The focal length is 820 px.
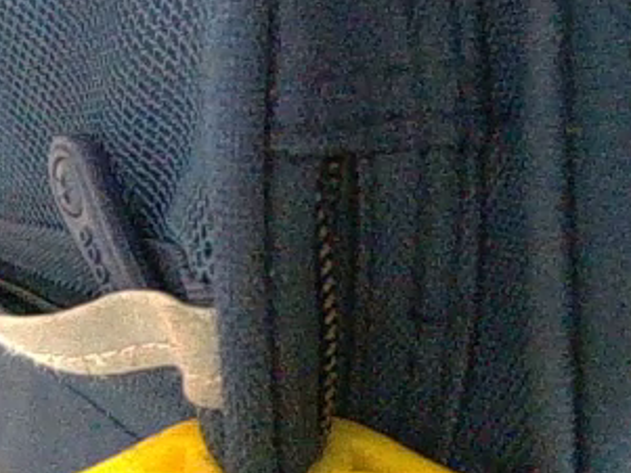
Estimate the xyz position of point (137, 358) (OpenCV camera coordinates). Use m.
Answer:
(-0.023, 0.016, 0.108)

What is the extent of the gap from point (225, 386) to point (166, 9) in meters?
0.04

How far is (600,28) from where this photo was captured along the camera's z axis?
73mm

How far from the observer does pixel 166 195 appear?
88mm

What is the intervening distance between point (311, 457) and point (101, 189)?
0.04 m

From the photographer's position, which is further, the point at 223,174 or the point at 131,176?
the point at 131,176

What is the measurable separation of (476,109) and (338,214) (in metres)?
0.02

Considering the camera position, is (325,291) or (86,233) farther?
(86,233)

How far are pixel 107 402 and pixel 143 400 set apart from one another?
0.01 m

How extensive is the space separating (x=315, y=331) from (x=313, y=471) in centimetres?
1.4

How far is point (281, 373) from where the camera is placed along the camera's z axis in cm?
7.7

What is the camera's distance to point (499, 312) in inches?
3.43

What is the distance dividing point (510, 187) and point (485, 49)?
14mm

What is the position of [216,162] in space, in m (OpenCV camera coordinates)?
(-0.008, -0.006, 0.070)

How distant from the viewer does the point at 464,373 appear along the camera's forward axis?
0.09m

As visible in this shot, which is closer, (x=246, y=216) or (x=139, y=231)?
(x=246, y=216)

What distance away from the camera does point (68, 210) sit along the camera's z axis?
0.10 meters

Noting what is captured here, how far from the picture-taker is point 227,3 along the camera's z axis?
0.216 feet

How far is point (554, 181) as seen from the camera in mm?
79

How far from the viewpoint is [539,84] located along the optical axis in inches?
2.98

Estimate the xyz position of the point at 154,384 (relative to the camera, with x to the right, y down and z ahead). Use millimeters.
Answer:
(-22, 20, 113)
